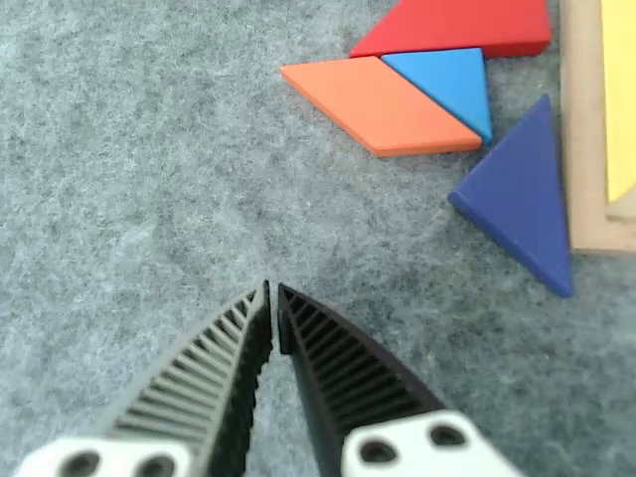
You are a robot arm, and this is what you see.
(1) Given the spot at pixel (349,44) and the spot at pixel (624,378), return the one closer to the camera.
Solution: spot at pixel (624,378)
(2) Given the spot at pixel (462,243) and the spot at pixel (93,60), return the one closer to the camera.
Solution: spot at pixel (462,243)
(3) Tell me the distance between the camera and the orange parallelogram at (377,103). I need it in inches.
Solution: 6.0
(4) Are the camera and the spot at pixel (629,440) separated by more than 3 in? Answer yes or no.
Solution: yes
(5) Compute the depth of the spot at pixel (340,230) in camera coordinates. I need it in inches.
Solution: 6.0
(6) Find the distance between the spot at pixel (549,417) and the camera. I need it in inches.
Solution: 5.3
